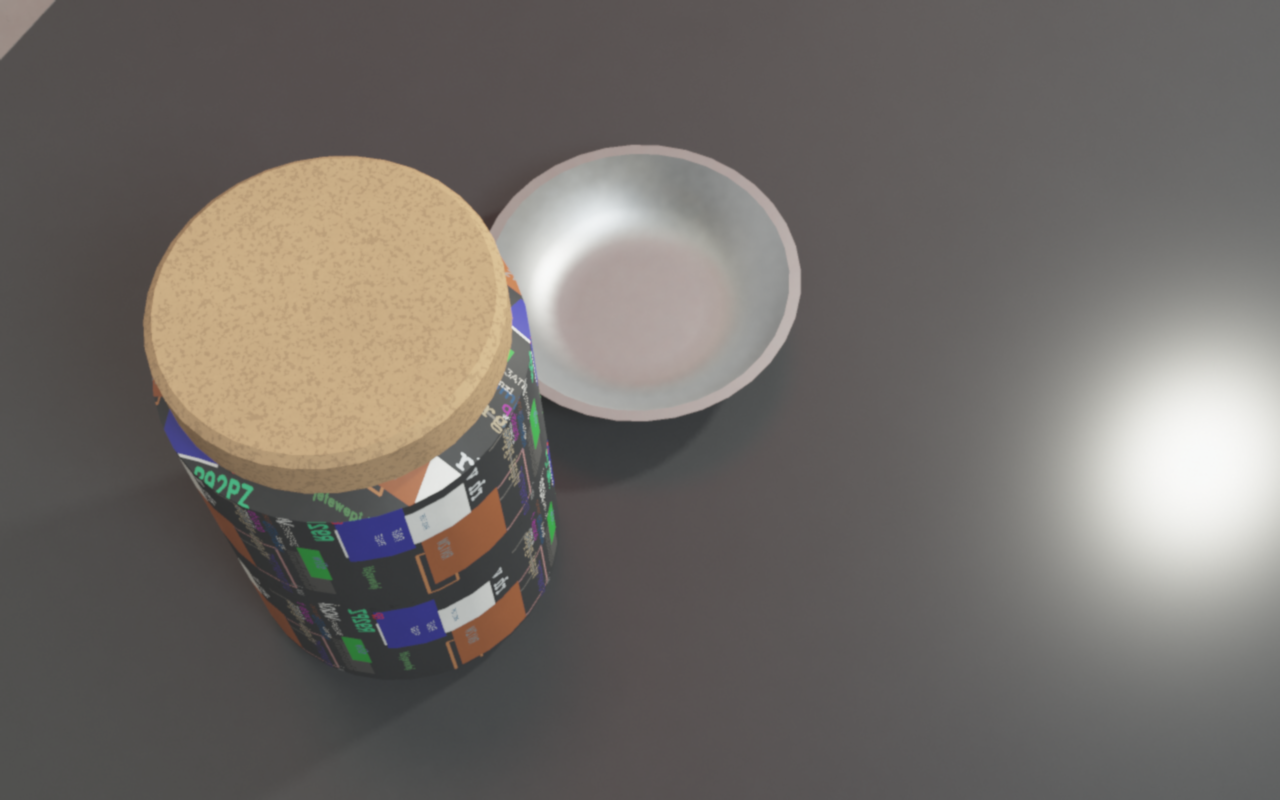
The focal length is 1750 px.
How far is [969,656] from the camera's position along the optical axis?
1.437 feet

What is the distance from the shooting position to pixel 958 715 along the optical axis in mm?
431

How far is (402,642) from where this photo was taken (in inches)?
16.12

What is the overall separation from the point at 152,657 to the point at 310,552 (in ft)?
0.339

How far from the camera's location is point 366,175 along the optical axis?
14.26 inches

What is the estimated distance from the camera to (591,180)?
48.9cm

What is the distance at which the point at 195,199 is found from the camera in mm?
508

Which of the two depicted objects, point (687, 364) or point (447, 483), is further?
point (687, 364)

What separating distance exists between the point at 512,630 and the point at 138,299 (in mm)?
150

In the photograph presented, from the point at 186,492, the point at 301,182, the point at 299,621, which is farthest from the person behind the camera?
the point at 186,492

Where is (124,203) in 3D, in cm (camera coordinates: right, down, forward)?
(-15.0, -5.7, 50.8)

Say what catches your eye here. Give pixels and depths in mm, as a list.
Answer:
- jar (360, 411): 336 mm

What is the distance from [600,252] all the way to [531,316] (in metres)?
0.029

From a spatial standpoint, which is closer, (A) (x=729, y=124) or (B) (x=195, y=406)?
(B) (x=195, y=406)

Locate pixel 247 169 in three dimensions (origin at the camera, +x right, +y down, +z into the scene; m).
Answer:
(-0.115, -0.068, 0.513)

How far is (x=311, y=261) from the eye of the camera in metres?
0.353

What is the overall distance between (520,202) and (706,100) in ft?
0.246

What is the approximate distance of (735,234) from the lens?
48.6cm
